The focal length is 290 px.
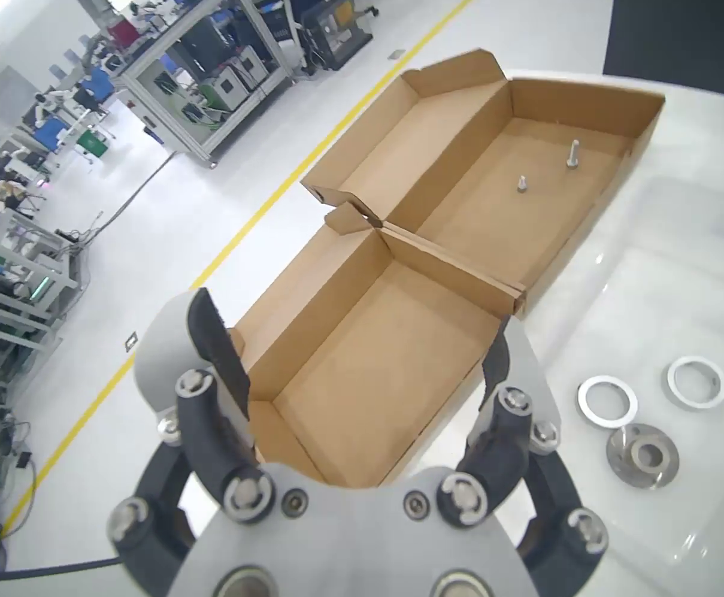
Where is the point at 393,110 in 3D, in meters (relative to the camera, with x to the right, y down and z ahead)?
(0.064, -0.387, 0.586)

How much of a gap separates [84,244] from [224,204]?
99.04 inches

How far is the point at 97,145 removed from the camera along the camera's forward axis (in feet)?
15.39

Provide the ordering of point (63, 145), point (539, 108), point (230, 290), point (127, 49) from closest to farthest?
point (539, 108) → point (230, 290) → point (127, 49) → point (63, 145)

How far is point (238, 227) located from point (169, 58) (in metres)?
1.98

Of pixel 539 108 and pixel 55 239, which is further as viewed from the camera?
pixel 55 239

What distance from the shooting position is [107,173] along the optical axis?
4094 millimetres

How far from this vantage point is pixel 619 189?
360 mm

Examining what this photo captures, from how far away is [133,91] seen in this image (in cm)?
206.0

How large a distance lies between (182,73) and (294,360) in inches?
142.20

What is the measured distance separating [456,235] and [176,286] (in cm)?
219.6

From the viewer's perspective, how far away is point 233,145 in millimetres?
2704

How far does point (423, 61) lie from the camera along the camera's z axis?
79.19 inches

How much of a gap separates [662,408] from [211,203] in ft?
9.11

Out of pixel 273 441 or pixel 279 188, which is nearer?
pixel 273 441

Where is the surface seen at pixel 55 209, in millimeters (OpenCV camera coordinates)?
(-5051, -1479, 4298)

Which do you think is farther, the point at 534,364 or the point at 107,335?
the point at 107,335

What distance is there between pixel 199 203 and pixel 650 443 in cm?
295.7

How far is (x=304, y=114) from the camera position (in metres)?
2.39

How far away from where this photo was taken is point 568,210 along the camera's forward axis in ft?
1.22

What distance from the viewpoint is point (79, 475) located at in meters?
1.62

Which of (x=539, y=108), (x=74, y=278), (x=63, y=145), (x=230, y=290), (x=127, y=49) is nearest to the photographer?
(x=539, y=108)

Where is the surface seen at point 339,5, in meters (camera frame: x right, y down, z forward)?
(-0.185, -2.461, 2.295)
